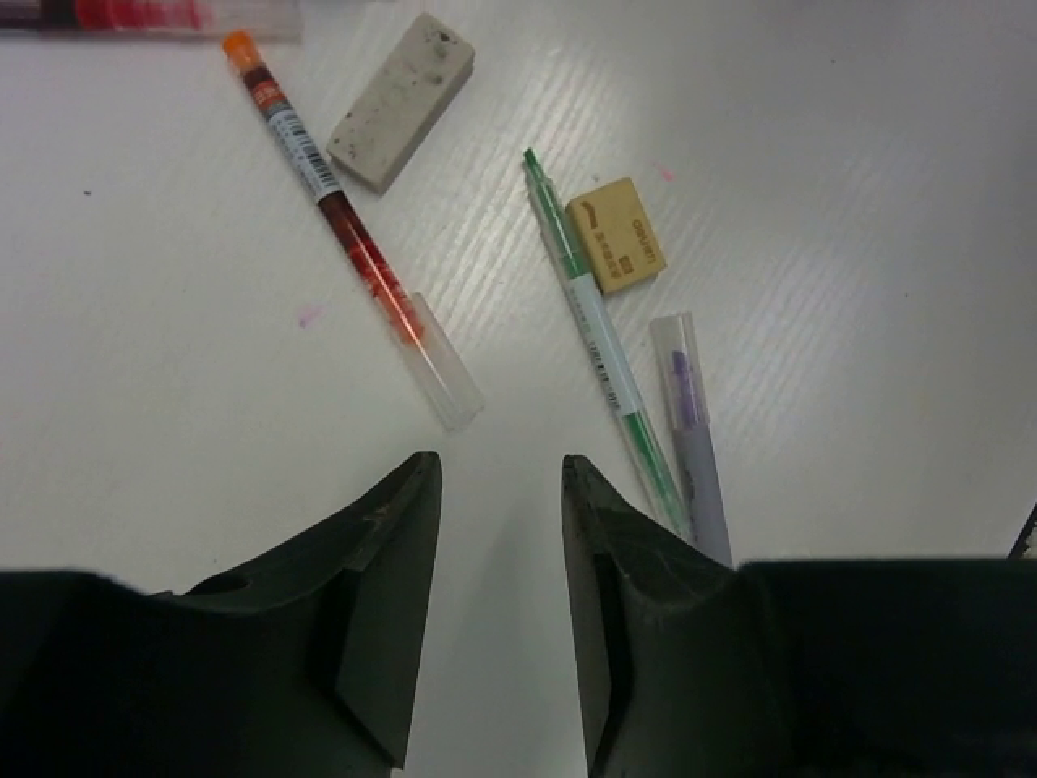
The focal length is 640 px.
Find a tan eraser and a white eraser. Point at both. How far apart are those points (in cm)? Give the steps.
Tan eraser: at (616, 234), depth ≈ 20.2 cm
White eraser: at (401, 123), depth ≈ 19.6 cm
Gap across the image ≈ 7.5 cm
Depth gap = 20.2 − 19.6 = 0.6 cm
Straight-line distance = √(gap across the image² + depth gap²) = √(7.5² + 0.6²) = 7.5 cm
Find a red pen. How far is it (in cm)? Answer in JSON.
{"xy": [350, 243], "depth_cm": 20.0}
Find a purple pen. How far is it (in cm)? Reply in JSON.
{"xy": [694, 430], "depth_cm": 21.3}
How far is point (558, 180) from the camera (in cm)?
21.1
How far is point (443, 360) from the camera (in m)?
0.21
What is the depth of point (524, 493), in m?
0.21
